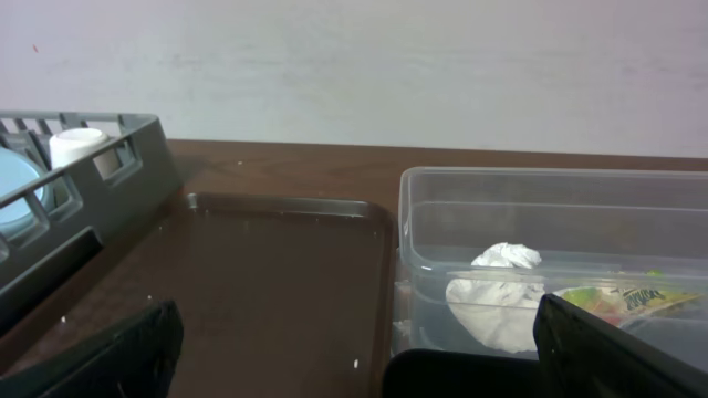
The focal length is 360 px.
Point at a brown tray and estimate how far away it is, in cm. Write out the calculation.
Location: (271, 265)
Opposite edges: (57, 290), (391, 302)
Apparent size = sqrt((391 - 57)^2 + (302 - 290)^2) = 334 px
Physical size ≈ 30.6 cm
Distance from the camera = focal length * physical size / apparent size = 360 * 30.6 / 334 = 33.0 cm
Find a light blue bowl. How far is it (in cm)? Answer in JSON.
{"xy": [20, 171], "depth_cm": 34.1}
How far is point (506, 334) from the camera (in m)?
0.261
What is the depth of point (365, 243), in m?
0.383
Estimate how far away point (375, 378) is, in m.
0.249
